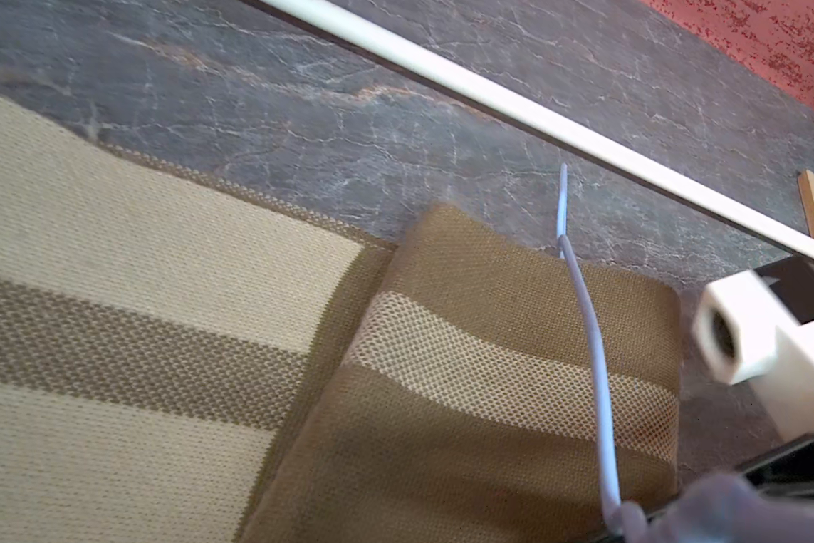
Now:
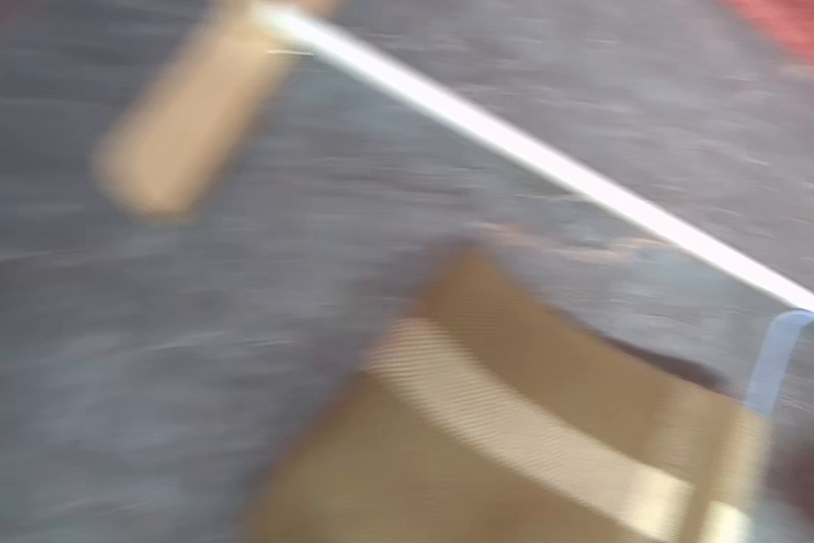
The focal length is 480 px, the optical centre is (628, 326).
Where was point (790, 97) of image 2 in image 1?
[589, 2]
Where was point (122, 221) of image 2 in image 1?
out of view
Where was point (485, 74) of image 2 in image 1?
out of view
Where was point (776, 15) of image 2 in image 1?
out of view
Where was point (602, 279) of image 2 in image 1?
[342, 124]
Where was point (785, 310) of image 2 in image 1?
[601, 178]
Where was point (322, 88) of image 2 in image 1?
out of view
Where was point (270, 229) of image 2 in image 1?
out of view
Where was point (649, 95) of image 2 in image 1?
out of view
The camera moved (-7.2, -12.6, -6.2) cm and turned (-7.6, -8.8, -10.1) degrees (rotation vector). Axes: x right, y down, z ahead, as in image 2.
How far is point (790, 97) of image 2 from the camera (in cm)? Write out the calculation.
Same point in image 1: (589, 2)
Lens distortion: small, but non-square pixels can throw off triangulation
Estimated depth ≈ 45.9 cm
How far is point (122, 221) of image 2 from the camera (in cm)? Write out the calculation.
Same point in image 1: out of view, so can't triangulate
Estimated depth ≈ 21.5 cm
